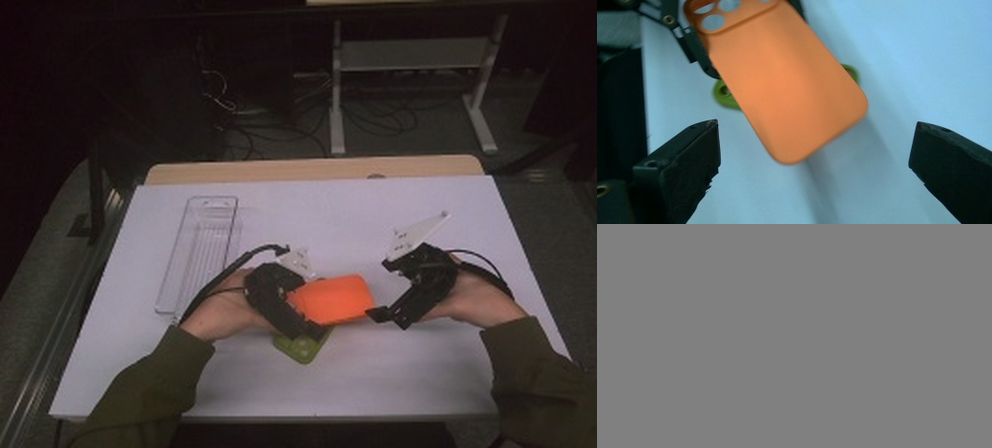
how far away is the orange phone case at <783, 84> from the camera in this shot
Measure in centimetres. Digits only.
Answer:
13.4
Compute the norm of the vector from the point at <711, 173> to the point at <627, 110>. Measure in centimetres. Digits only.
Answer:
24.7
What's the camera depth reading for the point at <711, 173>? Measure in centimetres. Digits only.
Answer:
7.6
